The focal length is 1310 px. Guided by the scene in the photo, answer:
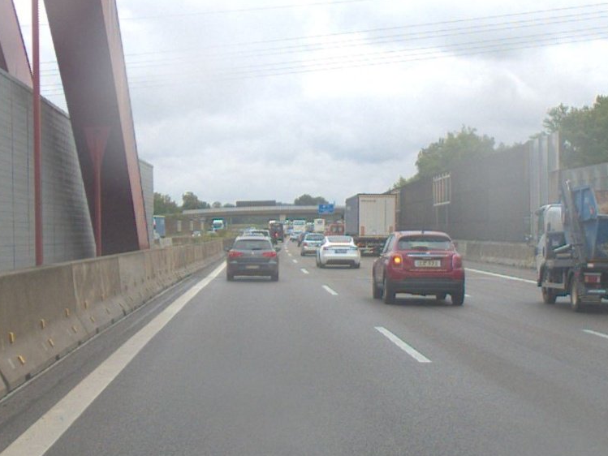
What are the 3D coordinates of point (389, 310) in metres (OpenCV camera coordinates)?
(1.72, 1.58, 26.45)

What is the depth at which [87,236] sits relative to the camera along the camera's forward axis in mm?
40362

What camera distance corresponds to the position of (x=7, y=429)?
33.2ft

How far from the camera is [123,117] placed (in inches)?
1331

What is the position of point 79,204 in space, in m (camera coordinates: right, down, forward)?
(-6.64, -0.64, 38.44)

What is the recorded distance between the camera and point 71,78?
3219cm

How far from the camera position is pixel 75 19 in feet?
98.5

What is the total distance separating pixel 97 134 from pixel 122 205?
378 cm

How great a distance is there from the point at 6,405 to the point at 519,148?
65.2 m

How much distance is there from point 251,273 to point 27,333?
27.8 m

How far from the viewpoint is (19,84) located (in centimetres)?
2871

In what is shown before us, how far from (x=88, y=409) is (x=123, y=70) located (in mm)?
23400

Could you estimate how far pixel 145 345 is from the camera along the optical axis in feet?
58.2

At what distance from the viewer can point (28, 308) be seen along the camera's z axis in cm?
1366

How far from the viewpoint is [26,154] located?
1157 inches

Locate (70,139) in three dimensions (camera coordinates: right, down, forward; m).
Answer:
(-6.58, -2.36, 36.68)

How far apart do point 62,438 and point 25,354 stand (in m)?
3.55
